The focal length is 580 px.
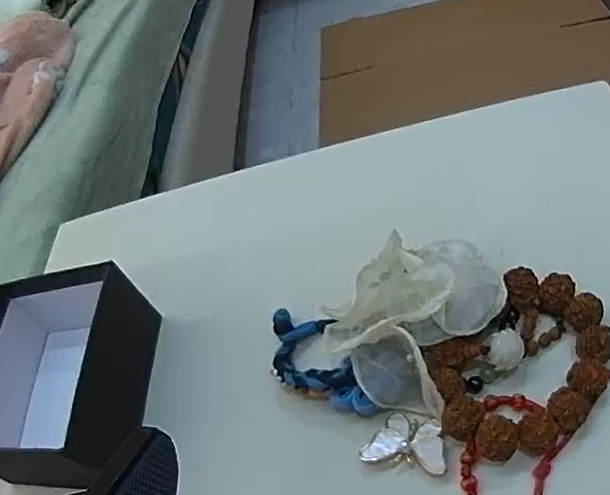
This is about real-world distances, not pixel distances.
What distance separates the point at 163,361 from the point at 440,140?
0.220 m

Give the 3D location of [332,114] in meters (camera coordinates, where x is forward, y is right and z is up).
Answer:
(1.149, 0.052, 0.267)

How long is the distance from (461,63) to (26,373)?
1.024 meters

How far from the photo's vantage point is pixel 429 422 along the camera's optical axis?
25.2 cm

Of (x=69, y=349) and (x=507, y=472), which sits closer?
(x=507, y=472)

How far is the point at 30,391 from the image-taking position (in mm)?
348

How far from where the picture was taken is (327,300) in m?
0.319

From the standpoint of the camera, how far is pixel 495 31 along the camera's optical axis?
1.154 metres

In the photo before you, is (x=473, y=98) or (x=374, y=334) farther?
(x=473, y=98)

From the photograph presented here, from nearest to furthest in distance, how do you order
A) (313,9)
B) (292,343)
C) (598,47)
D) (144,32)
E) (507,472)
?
(507,472), (292,343), (144,32), (598,47), (313,9)

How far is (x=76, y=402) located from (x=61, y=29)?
65.4 centimetres

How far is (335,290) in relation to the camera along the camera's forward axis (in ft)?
1.052

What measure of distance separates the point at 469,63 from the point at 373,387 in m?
1.006

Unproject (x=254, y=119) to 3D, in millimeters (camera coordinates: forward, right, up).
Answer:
(1233, -113, 275)

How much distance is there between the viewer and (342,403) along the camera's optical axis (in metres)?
0.263

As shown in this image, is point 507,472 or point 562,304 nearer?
point 507,472

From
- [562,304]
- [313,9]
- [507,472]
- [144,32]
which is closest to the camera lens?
[507,472]

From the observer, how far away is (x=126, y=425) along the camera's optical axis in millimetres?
296

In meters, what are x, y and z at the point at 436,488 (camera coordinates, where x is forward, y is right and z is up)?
(0.233, 0.055, -0.105)

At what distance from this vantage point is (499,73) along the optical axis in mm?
1061

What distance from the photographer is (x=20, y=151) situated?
589 mm

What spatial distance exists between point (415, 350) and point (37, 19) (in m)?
0.753
